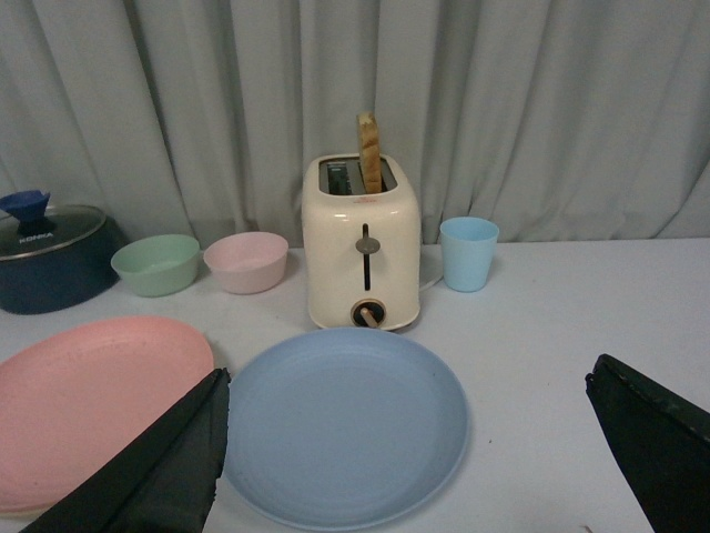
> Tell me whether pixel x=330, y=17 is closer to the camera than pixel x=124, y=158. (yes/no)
Yes
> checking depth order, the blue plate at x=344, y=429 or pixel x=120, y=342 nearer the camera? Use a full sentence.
Depth-wise, of the blue plate at x=344, y=429 and pixel x=120, y=342, the nearer is the blue plate at x=344, y=429.
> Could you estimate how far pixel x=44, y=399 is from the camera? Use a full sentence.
Pixel x=44, y=399 has a depth from the camera of 439mm.
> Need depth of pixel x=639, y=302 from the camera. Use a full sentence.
Seen from the camera, pixel x=639, y=302 lies at a depth of 570mm.
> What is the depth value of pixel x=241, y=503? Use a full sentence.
The camera sees pixel x=241, y=503 at a depth of 344mm.
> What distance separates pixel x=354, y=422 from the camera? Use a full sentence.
The estimated depth of pixel x=354, y=422 from the camera is 409mm.
